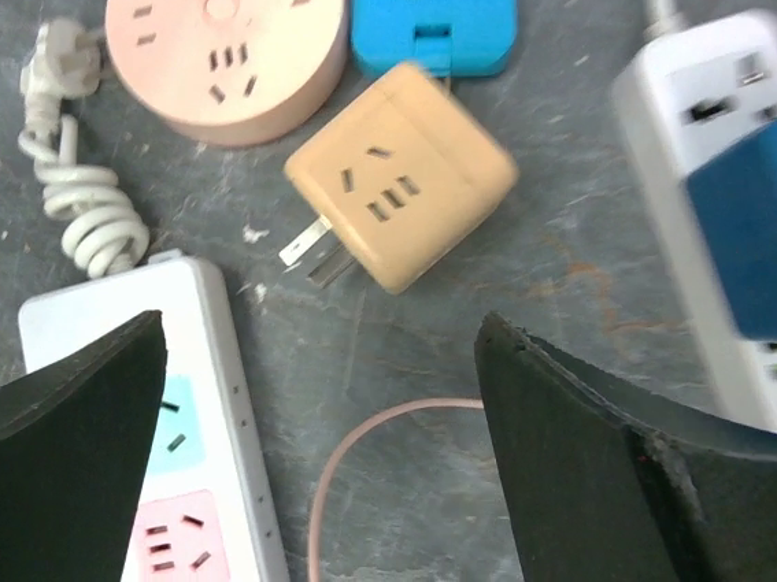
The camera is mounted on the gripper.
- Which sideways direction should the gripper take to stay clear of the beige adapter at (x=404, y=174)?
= left
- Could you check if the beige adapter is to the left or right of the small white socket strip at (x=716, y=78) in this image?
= left
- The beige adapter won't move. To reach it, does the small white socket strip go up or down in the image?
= down
